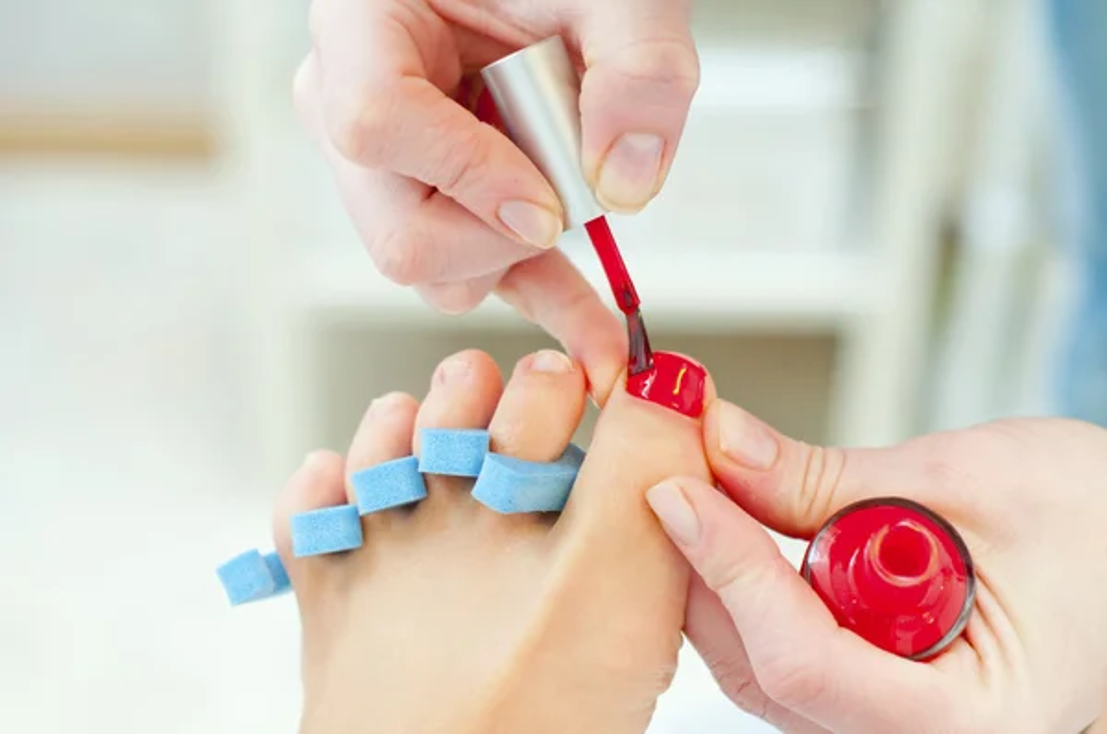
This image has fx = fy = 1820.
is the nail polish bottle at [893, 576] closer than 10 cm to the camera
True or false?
False.
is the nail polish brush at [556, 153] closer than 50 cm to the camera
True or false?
True.
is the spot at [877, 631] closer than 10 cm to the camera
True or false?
False.
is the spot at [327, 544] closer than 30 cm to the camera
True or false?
False.
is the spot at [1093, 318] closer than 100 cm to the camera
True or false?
True.
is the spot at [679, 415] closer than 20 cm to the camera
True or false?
False.
